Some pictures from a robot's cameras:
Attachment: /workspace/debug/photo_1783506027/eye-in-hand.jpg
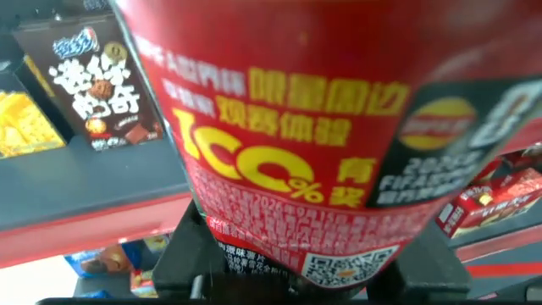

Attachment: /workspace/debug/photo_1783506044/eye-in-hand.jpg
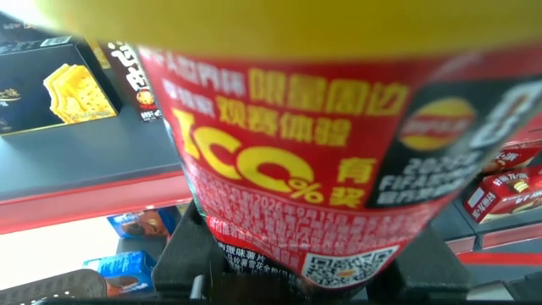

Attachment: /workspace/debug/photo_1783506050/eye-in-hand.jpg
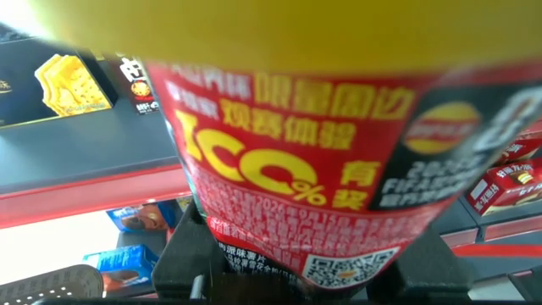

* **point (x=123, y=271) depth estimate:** 57.3 centimeters
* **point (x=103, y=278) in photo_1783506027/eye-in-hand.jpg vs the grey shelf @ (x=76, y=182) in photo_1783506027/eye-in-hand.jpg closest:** the grey shelf @ (x=76, y=182) in photo_1783506027/eye-in-hand.jpg
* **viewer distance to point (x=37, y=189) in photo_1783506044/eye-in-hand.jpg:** 30.1 centimeters
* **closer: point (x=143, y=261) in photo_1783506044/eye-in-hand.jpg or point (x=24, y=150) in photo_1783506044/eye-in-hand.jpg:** point (x=24, y=150) in photo_1783506044/eye-in-hand.jpg
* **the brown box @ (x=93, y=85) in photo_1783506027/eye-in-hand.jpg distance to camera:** 28.3 centimeters
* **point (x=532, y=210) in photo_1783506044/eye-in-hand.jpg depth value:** 65.3 centimeters
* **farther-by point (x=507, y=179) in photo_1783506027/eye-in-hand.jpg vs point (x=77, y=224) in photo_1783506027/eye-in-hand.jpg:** 36.5 centimeters
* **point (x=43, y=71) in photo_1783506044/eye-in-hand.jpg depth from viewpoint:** 32.0 centimeters
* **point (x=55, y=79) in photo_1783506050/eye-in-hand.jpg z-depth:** 32.5 centimeters
